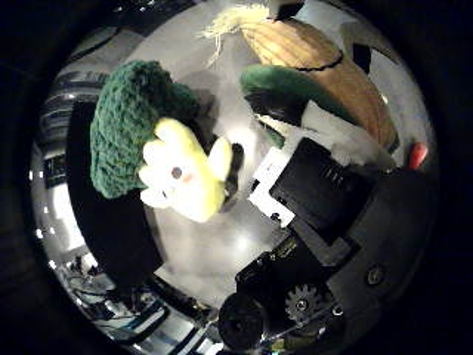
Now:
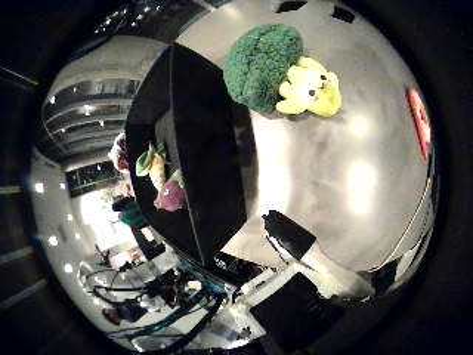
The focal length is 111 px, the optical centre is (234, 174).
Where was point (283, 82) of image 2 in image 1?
[139, 169]
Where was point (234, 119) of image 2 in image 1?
hidden
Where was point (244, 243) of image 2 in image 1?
[169, 277]
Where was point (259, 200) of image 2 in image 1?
[166, 253]
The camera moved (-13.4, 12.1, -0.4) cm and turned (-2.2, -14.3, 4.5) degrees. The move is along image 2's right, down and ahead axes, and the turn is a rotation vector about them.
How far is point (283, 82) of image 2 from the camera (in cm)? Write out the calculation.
Match in image 1: (139, 169)
Lens distortion: too large to triangulate
Depth ≈ 11.3 cm
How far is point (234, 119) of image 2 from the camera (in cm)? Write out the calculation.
Match in image 1: hidden, so can't triangulate
Depth ≈ 21.8 cm
